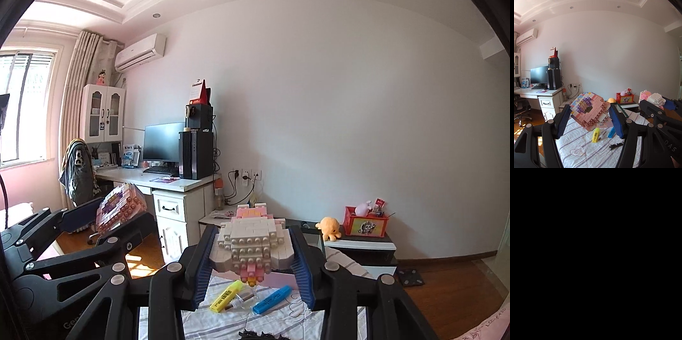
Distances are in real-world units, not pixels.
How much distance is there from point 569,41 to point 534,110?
205.2 centimetres

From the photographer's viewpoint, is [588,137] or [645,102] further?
[588,137]

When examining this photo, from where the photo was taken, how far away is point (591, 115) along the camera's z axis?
98mm

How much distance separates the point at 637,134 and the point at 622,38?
6.185ft

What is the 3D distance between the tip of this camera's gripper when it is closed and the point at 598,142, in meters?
0.299

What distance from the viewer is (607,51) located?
1.543 m

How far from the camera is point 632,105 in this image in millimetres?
1364

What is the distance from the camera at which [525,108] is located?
1.095 m

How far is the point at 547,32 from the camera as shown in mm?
1364

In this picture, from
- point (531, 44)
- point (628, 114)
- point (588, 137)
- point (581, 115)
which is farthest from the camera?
point (531, 44)

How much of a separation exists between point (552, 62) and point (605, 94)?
1236mm

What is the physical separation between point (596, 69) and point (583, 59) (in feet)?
1.045

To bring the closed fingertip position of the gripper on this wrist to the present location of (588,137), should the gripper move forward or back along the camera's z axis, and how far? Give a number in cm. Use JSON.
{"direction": "forward", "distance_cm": 20.7}

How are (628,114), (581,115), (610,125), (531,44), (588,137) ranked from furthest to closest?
1. (531,44)
2. (628,114)
3. (610,125)
4. (588,137)
5. (581,115)

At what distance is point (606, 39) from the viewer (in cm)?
150.2

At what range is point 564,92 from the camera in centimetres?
146.5

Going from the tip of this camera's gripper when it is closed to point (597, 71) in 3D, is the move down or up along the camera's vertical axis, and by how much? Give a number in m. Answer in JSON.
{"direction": "up", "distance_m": 0.291}

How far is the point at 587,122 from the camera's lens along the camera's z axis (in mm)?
91

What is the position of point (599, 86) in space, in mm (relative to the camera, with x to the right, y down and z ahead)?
(20, 51, 1627)

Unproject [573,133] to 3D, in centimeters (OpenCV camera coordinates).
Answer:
(-12.5, 26.7, 35.8)

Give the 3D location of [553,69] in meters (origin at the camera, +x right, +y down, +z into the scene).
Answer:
(-0.762, -0.252, 1.188)

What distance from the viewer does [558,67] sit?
4.481 ft

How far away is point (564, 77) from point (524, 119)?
4.902ft

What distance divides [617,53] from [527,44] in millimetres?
2389

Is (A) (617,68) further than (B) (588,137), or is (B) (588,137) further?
(A) (617,68)

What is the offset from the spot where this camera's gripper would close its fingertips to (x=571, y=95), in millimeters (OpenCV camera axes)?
(-548, 212, 1462)
